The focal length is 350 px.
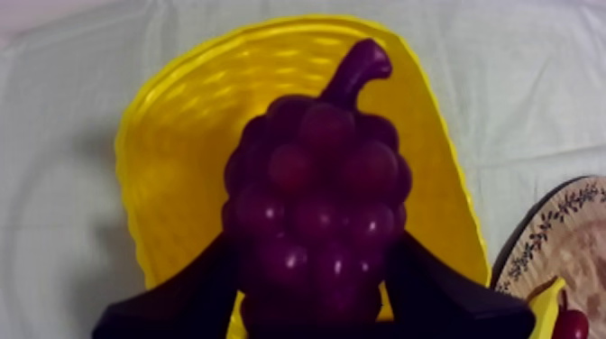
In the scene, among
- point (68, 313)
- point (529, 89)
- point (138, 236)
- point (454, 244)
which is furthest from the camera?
point (529, 89)

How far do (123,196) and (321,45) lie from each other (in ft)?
0.526

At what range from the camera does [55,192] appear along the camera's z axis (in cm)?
29.1

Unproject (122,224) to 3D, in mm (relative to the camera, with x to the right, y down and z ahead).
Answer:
(-167, 48, 290)

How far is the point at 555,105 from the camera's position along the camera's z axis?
1.036ft

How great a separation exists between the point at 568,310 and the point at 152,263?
1.244ft

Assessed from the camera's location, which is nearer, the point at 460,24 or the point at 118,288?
the point at 118,288

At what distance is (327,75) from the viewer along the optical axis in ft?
0.875

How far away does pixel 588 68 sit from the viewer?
1.063 ft

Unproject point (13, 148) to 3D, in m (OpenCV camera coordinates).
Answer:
(-0.329, -0.027, 0.295)

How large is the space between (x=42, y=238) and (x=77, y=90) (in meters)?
0.160

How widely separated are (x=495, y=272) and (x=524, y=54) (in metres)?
0.243

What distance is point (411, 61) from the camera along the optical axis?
19.8cm

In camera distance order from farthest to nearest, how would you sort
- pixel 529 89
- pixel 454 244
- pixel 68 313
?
pixel 529 89 > pixel 68 313 > pixel 454 244

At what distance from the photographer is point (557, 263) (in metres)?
0.289

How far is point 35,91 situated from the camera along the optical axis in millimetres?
304

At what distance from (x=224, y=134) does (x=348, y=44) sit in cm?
13.1

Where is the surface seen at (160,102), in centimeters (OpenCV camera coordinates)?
(-9.2, -4.5, 21.0)

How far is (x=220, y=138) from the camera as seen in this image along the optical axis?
291mm

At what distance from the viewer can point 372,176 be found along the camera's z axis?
0.102 meters

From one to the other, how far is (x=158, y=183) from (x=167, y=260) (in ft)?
0.175

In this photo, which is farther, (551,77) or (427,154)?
(551,77)

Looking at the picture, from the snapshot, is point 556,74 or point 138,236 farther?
point 556,74
